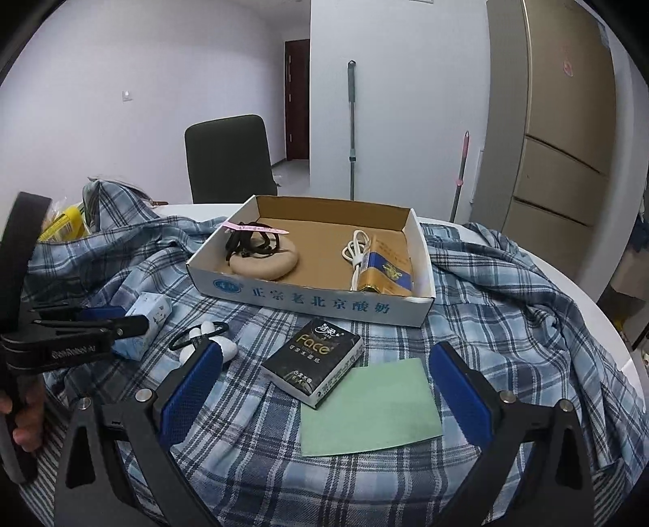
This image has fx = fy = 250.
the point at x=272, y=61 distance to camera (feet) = 8.7
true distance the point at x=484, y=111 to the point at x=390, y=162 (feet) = 2.0
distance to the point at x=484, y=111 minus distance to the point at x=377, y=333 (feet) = 2.2
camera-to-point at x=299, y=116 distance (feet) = 11.3
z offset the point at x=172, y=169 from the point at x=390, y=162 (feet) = 1.7
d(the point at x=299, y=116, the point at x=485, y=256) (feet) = 13.3
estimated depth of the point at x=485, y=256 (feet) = 0.9
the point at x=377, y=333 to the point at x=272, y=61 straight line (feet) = 13.4
